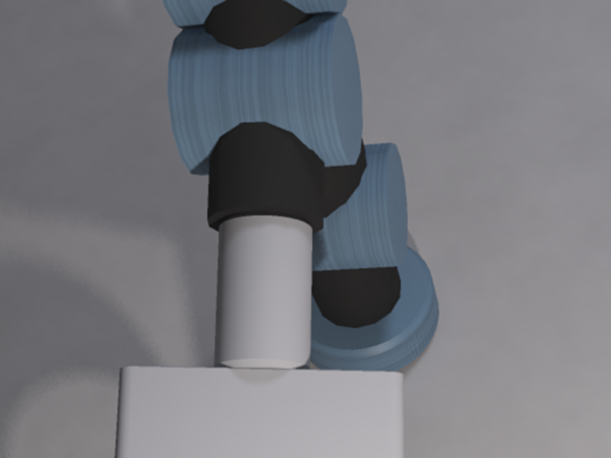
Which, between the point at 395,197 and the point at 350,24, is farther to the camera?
the point at 350,24

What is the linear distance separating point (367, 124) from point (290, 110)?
39.7 centimetres

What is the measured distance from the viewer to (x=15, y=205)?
1055 mm

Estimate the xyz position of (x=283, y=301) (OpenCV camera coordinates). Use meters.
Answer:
(-0.011, 0.035, 0.619)

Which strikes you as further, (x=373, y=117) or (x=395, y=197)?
(x=373, y=117)

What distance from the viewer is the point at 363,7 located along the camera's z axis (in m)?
1.113

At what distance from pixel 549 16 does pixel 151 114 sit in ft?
1.123

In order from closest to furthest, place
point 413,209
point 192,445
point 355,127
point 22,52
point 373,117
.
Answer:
point 192,445
point 355,127
point 413,209
point 373,117
point 22,52

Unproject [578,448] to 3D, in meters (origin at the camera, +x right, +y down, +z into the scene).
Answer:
(0.172, 0.139, 0.807)

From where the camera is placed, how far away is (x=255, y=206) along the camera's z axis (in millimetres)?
625

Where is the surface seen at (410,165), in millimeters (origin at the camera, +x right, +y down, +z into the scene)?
(81, -49, 986)

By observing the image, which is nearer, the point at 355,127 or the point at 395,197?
the point at 355,127

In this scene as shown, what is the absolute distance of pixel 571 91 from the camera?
3.273 feet

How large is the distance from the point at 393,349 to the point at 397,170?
124 millimetres

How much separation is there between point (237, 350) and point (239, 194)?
77mm

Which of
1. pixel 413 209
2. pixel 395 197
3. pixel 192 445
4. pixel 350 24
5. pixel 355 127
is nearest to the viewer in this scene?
pixel 192 445

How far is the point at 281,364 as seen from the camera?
61.2 cm

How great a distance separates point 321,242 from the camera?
30.64 inches

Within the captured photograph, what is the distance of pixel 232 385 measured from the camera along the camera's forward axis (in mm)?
612

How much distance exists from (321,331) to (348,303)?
0.123 feet

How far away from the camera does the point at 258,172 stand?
2.065 feet

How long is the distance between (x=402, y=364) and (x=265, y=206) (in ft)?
0.903

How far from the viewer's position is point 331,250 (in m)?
0.781
